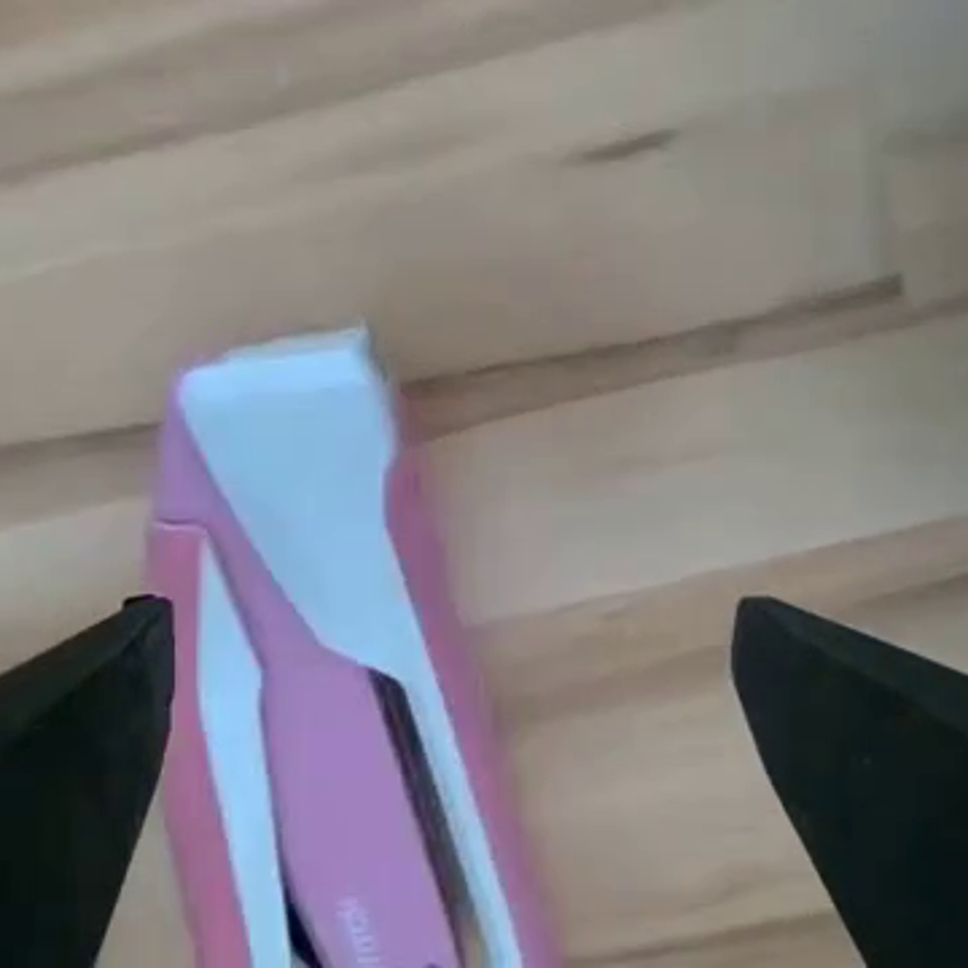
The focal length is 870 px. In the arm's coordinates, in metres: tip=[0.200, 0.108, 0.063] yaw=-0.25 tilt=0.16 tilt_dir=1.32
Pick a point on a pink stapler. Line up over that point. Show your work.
Pink stapler: at (315, 703)
Where the gripper would land: (442, 541)
Offset right in the image ≈ -0.023 m
Offset up in the image ≈ -0.028 m
Image right, in the arm's axes = (cos(yaw), sin(yaw)) = (cos(-0.25), sin(-0.25)) = (0.969, -0.247)
Image up, in the arm's axes = (-sin(yaw), cos(yaw)) = (0.247, 0.969)
Move = offset right × image right + offset up × image up = -0.023 × (0.969, -0.247) + (-0.028) × (0.247, 0.969) = (-0.029, -0.021) m
Target = tip + move = (0.200, 0.108) + (-0.029, -0.021) = (0.171, 0.087) m
Length of the move = √((-0.029)² + (-0.021)²) = 0.036 m
Lined up before the move (within 0.02 m)? 0.036 ≥ 0.02, so no
